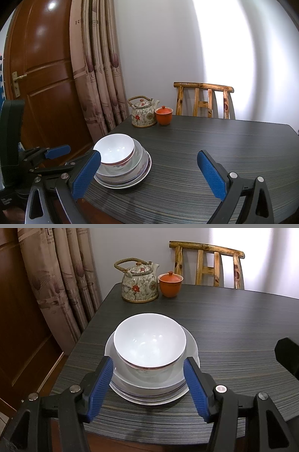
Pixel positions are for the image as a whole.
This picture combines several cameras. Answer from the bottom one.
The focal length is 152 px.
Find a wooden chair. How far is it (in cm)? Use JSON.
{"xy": [216, 268], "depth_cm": 68.4}
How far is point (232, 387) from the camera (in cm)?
24.2
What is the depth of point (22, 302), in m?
0.584
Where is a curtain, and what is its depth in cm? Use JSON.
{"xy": [59, 246], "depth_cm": 59.1}
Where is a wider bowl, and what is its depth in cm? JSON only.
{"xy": [125, 375], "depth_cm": 21.9}
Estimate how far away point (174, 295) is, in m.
0.526
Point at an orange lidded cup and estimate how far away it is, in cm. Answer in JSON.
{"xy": [170, 285], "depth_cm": 49.0}
